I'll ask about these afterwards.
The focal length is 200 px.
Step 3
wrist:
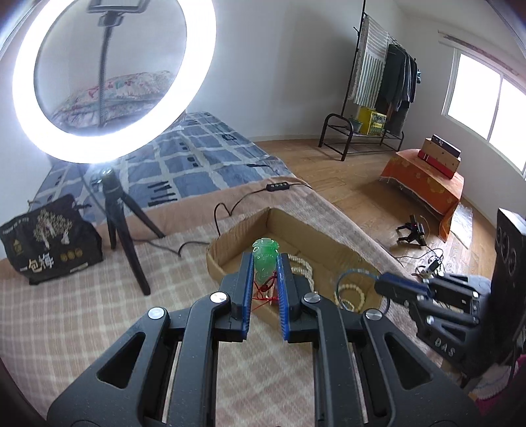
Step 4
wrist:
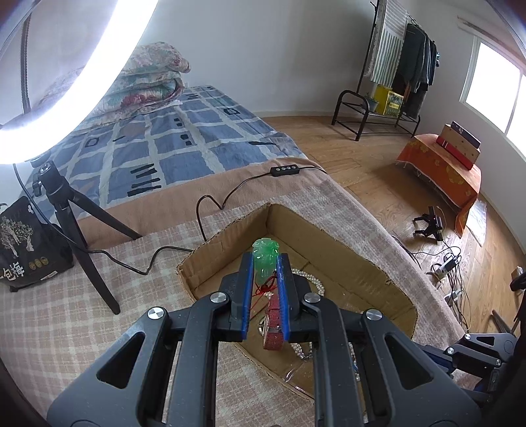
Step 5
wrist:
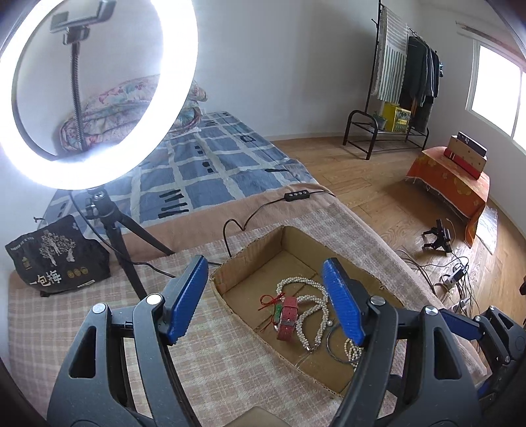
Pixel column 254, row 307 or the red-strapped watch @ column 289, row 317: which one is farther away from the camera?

Pixel column 254, row 307 sits farther back.

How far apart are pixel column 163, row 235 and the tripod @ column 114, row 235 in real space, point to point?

Approximately 0.6 feet.

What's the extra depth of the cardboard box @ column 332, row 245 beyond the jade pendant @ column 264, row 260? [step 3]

The cardboard box @ column 332, row 245 is 0.7 feet farther back.

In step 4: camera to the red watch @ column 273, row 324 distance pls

The camera is 0.6 feet from the red watch @ column 273, row 324.

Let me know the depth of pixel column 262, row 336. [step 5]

That's 0.8 feet.

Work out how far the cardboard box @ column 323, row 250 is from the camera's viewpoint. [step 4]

0.9 feet, roughly.

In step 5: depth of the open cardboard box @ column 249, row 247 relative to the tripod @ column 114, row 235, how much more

0.3 feet more distance.

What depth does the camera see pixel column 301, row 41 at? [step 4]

Estimated at 3.9 feet.

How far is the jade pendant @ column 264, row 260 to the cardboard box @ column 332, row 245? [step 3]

approx 0.8 feet

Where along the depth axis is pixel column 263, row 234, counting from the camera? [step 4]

1.0 feet.

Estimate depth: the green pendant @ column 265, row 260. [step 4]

Maybe 0.4 feet.

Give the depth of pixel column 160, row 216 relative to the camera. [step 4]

Approximately 1.0 feet.

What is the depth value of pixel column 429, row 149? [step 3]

Roughly 4.2 feet.

